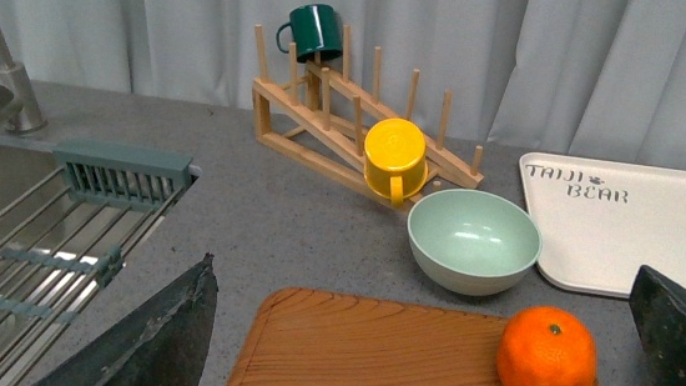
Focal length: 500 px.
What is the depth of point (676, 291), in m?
0.087
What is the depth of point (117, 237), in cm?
64.4
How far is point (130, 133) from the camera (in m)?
0.755
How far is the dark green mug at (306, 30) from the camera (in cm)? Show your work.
Actual size ≈ 7.2 cm
Endpoints: (304, 5), (310, 57)
Size in the image = √((310 − 304)² + (57 − 5)²) = 52 px
Distance from the camera = focal length × actual size ÷ size in the image = 500 × 7.2 ÷ 52 = 69.2 cm
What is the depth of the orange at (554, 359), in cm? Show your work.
Actual size ≈ 7.2 cm
Endpoints: (497, 359), (596, 359)
Size in the image = 596 − 497 = 99 px
Distance from the camera = focal length × actual size ÷ size in the image = 500 × 7.2 ÷ 99 = 36.4 cm
